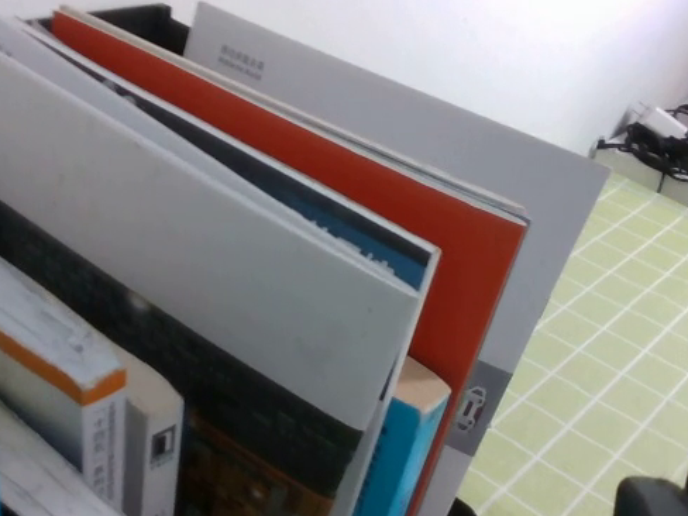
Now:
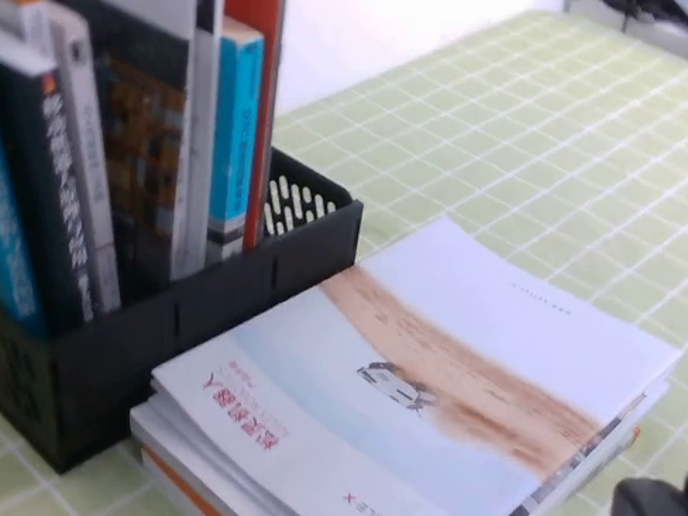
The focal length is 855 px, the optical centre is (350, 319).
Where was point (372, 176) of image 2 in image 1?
hidden
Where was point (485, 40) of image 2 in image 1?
hidden
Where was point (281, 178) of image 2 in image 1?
hidden
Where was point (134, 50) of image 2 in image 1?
[248, 422]
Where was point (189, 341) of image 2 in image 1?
out of view
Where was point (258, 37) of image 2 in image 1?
[446, 393]
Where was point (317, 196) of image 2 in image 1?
hidden
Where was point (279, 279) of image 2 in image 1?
out of view
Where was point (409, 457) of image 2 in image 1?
out of view
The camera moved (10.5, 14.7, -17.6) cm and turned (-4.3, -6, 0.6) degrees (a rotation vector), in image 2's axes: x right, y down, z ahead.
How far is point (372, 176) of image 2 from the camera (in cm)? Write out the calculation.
Same point in image 1: hidden, so can't triangulate
Estimated depth ≈ 78.6 cm
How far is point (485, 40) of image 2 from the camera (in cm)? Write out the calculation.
Same point in image 1: hidden, so can't triangulate
Estimated depth ≈ 102.9 cm
